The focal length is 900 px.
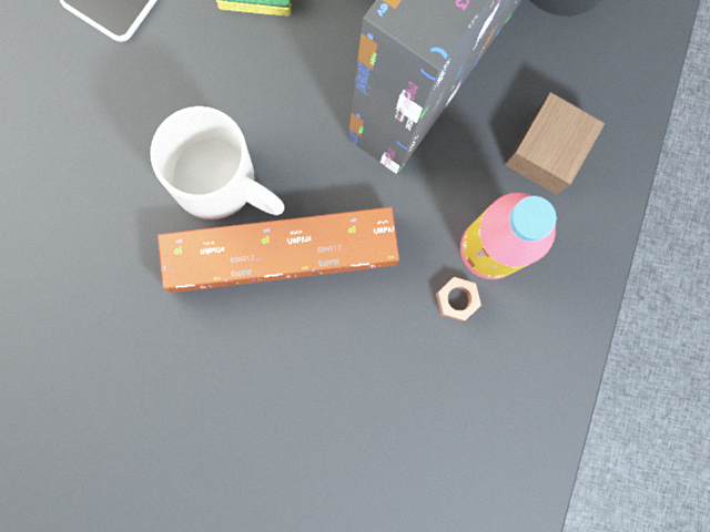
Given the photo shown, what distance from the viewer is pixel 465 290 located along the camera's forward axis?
768 mm

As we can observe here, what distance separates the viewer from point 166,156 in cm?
73.2

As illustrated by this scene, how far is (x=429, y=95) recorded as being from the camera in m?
0.57

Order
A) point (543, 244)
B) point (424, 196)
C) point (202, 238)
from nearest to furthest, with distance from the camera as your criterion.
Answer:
point (543, 244) → point (202, 238) → point (424, 196)

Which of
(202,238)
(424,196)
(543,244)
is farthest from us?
(424,196)

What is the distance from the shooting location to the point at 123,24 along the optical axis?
779mm

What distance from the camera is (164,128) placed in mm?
689

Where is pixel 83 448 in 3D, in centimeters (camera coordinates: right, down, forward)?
(-22.4, 15.0, 74.5)

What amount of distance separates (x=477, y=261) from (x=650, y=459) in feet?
2.66

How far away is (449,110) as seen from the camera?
790 mm

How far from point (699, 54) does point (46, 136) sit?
3.627 ft

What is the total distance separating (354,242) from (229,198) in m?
0.11

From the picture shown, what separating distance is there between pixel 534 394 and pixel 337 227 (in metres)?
0.22

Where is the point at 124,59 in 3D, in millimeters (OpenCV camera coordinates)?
(-200, -180, 784)

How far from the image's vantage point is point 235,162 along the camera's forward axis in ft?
2.54

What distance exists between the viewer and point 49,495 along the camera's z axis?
73.9cm

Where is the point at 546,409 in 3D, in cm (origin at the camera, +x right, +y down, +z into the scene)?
(16.2, 12.1, 76.3)

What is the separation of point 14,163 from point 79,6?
14.7 cm

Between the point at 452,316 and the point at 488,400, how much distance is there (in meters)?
0.08

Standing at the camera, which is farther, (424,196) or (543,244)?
(424,196)

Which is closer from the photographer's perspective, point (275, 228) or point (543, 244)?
point (543, 244)

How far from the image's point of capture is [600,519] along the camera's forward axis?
4.518 feet
